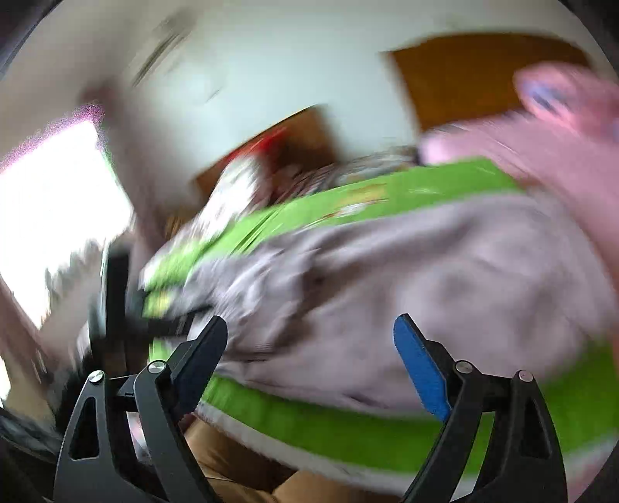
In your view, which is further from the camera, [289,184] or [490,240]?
[289,184]

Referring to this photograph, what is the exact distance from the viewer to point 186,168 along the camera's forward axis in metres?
2.209

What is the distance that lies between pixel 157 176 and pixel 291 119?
1.844 m

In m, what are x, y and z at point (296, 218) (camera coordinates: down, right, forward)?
(-0.098, -0.031, 0.580)

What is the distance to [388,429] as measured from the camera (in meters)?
0.137

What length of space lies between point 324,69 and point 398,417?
1.869m

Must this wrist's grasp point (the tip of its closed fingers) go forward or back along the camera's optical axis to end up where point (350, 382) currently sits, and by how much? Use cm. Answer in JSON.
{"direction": "forward", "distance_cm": 4.2}

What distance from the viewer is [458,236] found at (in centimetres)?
21.3

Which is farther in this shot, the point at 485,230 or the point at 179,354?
the point at 485,230

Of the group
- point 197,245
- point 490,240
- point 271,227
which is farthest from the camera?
point 197,245

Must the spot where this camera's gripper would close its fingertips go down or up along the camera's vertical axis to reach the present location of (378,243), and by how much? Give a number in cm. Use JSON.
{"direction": "up", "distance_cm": 5.3}

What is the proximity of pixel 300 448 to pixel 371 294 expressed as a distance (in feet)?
0.525

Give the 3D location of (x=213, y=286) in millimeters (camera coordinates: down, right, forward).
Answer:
(49, -167, 396)

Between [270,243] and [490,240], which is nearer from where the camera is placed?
[490,240]

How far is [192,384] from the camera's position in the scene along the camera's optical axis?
0.073 m

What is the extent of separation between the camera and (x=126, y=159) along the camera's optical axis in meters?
1.892

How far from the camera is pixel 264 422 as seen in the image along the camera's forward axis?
7.21 inches

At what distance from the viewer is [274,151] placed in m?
1.655

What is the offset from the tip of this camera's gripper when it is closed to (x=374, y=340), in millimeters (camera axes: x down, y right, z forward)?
(33, 55, 60)

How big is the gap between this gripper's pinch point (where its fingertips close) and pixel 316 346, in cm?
9.8

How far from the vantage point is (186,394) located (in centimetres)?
6.7

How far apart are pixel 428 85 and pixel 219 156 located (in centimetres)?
186.5

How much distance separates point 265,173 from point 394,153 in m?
0.853

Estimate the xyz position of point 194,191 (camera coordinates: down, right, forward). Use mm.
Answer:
(-733, -1261, 2369)

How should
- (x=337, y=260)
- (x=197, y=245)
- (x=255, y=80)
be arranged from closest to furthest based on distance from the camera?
(x=337, y=260) → (x=197, y=245) → (x=255, y=80)

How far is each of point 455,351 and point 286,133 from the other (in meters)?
1.891

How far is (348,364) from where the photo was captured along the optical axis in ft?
0.605
